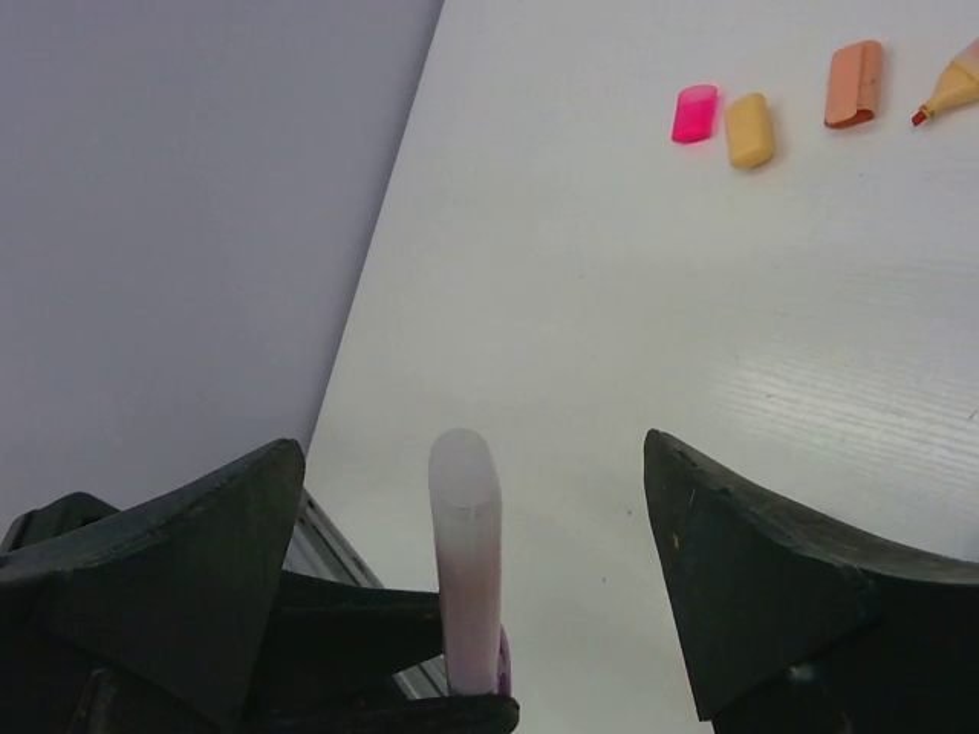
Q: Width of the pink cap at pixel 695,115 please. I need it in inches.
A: 1.0 inches
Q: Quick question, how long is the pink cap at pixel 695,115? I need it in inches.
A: 1.4 inches
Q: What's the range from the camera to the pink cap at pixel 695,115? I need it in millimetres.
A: 381 millimetres
